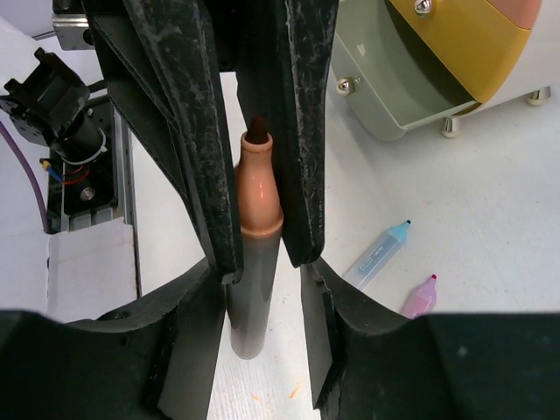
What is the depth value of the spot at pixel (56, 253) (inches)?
I'd estimate 16.9 inches.
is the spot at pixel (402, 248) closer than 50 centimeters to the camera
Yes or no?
yes
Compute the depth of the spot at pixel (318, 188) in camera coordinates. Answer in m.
Looks like 0.083 meters.
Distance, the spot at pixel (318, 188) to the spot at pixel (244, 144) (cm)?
Approximately 2.1 centimeters.
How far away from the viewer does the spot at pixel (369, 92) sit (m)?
Approximately 0.380 meters.
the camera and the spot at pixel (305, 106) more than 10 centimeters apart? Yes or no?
no
